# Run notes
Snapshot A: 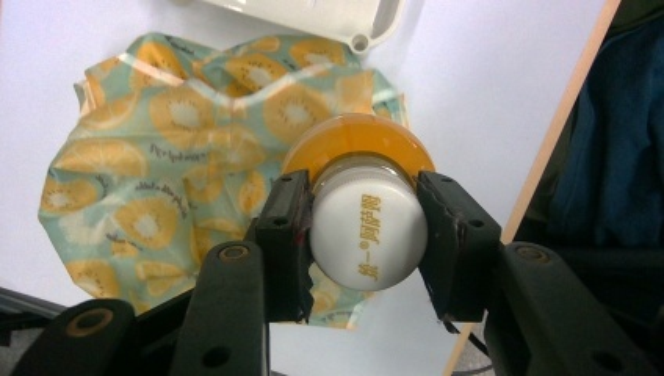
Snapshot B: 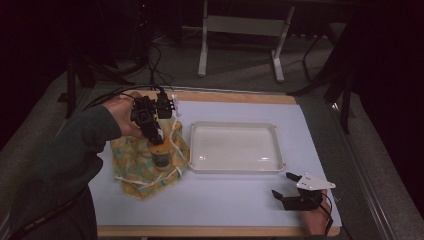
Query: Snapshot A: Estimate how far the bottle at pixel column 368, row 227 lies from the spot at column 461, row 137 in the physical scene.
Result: approx. 250 mm
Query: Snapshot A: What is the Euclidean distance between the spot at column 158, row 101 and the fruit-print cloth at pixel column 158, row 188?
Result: approx. 73 mm
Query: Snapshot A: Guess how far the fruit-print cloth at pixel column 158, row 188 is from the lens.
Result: approx. 267 mm
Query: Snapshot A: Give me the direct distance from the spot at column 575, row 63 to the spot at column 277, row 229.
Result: approx. 326 mm
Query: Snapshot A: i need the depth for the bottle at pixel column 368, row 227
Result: approx. 88 mm
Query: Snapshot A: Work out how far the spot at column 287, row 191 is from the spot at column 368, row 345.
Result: approx. 313 mm
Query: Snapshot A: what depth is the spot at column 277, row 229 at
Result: approx. 76 mm
